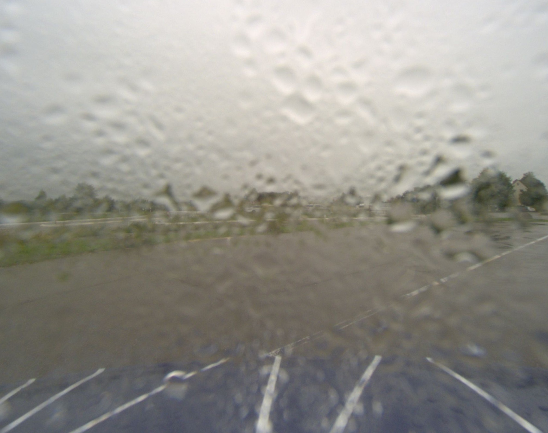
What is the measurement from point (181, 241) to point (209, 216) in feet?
90.5

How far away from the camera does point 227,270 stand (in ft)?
23.4

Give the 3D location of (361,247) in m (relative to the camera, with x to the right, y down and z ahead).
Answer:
(3.18, 1.10, 10.64)

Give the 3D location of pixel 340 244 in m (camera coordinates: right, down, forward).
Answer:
(2.57, 1.04, 11.22)

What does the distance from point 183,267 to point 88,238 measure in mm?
15975

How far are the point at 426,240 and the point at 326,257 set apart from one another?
637cm

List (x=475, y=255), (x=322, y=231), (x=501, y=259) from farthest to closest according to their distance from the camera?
(x=322, y=231) → (x=475, y=255) → (x=501, y=259)

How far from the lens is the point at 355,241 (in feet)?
39.5

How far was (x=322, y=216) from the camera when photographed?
42.4m

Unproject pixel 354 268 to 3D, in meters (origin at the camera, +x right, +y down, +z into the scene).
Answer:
(2.05, 1.29, 7.42)

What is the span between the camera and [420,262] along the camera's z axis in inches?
313

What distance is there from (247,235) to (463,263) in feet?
28.5

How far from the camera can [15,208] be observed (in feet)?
262

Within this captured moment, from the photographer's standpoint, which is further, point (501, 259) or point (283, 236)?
point (283, 236)

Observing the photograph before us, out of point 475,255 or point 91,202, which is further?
point 91,202

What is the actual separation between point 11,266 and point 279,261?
257 inches

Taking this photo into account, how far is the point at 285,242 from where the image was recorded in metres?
11.8

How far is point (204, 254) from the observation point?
9.26 m

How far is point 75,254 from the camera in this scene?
878 centimetres

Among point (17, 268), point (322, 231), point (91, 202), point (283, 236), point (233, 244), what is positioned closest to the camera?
point (17, 268)

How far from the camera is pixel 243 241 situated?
1202 centimetres

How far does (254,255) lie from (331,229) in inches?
326

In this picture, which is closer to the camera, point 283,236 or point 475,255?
point 475,255
